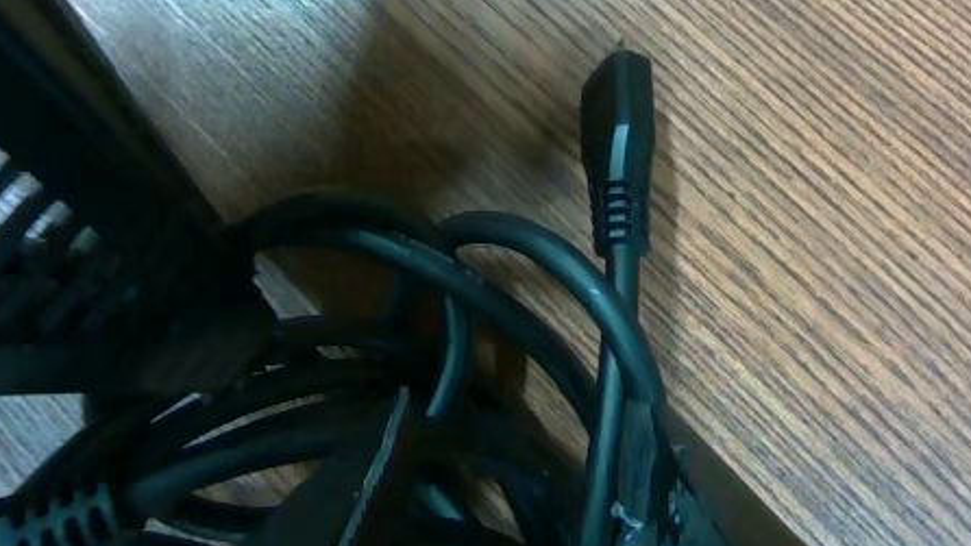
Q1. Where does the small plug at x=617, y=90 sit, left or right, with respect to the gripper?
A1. Right.

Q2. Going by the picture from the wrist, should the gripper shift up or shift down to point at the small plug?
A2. Up.

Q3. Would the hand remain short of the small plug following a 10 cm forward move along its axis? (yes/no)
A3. No.

